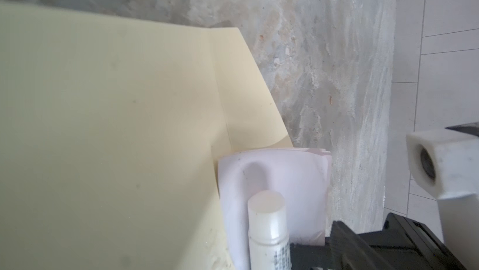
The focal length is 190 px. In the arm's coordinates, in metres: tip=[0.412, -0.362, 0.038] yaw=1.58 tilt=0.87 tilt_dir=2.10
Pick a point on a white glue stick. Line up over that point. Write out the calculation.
White glue stick: pixel (269, 237)
Where the gripper would land: (217, 207)
Error right in the picture ≈ 0.017 m
Error up in the picture ≈ -0.014 m
Picture right, in the arm's axes = (cos(yaw), sin(yaw)) = (cos(1.58), sin(1.58)) = (-0.009, 1.000)
Picture up, in the arm's axes = (-sin(yaw), cos(yaw)) = (-1.000, -0.009)
Move = error right * picture right + error up * picture up = 0.017 * (-0.009, 1.000) + (-0.014) * (-1.000, -0.009) = (0.014, 0.017) m
Goal = tip + move = (0.412, -0.362) + (0.014, 0.017) = (0.426, -0.345) m
Length of the move = sqrt(0.014^2 + 0.017^2) = 0.022 m
Lined up before the move (within 0.02 m)? 0.022 >= 0.02, so no
